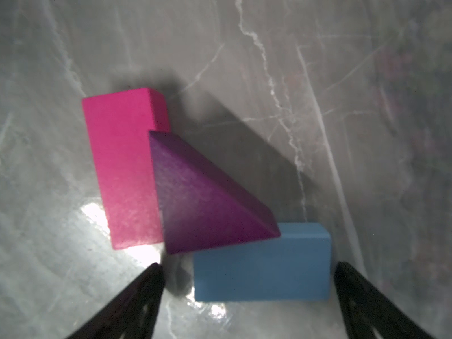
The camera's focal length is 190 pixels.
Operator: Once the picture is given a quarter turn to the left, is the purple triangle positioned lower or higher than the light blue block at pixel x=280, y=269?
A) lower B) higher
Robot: A)
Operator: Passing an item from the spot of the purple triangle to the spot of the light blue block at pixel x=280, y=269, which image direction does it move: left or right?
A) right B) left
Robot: A)
